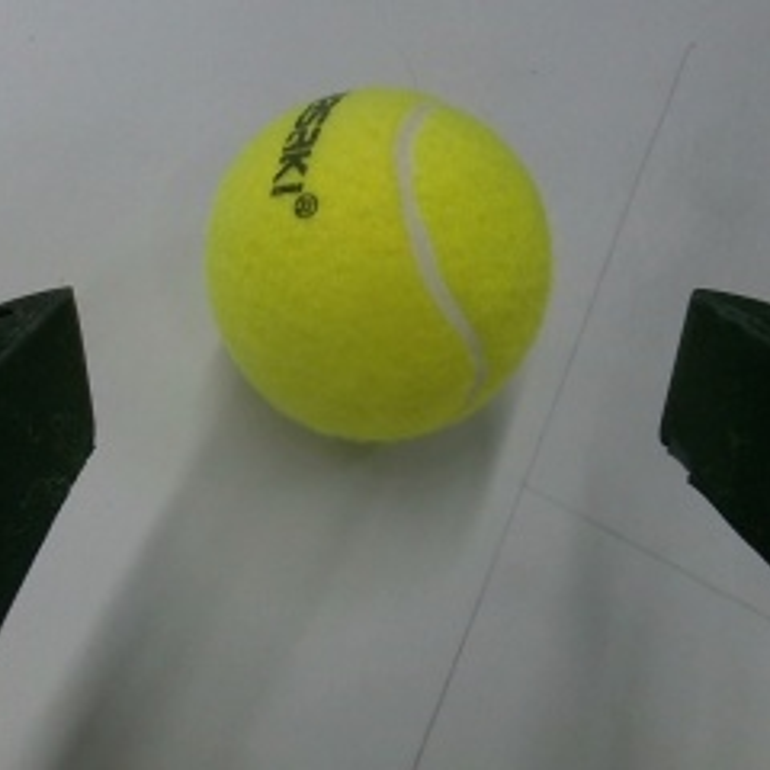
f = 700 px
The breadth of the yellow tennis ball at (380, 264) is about 6.1 centimeters.
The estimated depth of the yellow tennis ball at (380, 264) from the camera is 10.7 centimeters.
